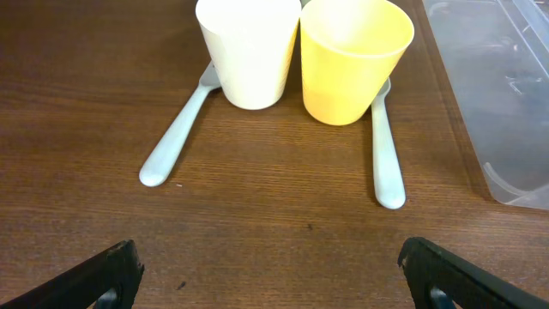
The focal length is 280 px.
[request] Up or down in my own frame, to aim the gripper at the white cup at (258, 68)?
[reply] Up.
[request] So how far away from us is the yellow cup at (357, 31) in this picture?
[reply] Roughly 22 cm.
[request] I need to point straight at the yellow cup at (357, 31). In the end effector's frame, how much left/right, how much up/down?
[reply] 7 cm to the right, 6 cm up.
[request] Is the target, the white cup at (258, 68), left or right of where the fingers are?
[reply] Left.
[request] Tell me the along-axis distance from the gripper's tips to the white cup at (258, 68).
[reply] Roughly 14 cm.
